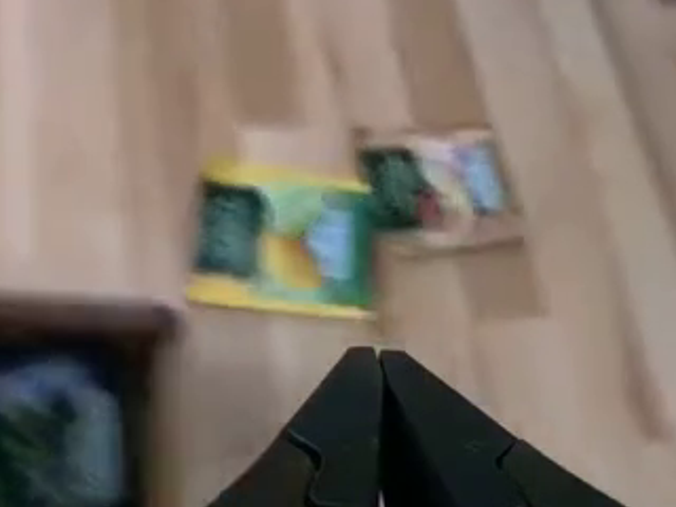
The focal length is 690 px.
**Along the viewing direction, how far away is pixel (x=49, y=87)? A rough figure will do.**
It's 29 cm away.

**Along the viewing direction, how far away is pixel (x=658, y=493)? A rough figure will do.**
It's 30 cm away.

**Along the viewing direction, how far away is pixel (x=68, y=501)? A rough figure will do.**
It's 19 cm away.

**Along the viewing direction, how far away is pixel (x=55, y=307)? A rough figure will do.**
It's 20 cm away.

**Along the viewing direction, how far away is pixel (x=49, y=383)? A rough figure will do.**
It's 19 cm away.

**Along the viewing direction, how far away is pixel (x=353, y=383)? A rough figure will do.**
It's 9 cm away.

